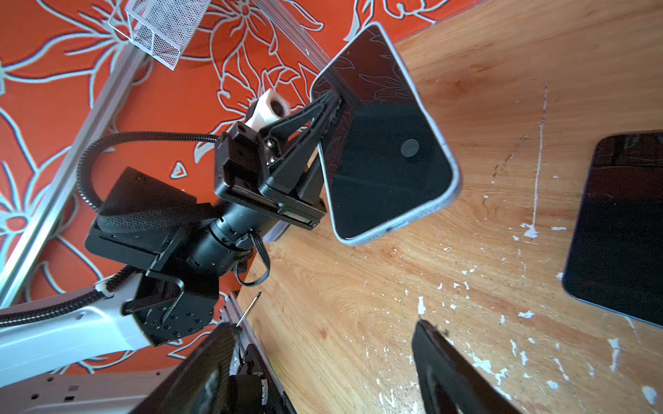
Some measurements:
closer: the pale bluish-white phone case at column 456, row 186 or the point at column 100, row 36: The pale bluish-white phone case at column 456, row 186.
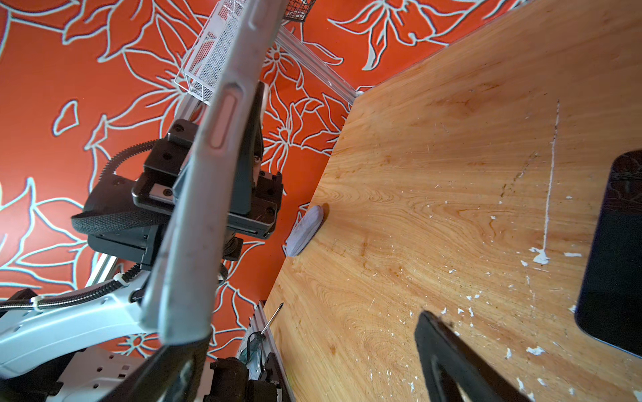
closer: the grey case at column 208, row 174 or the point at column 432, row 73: The grey case at column 208, row 174.
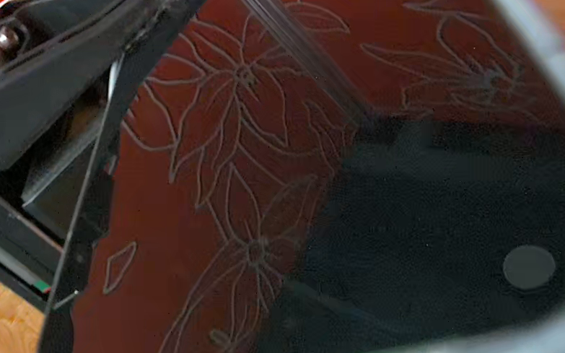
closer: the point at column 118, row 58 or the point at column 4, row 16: The point at column 118, row 58.
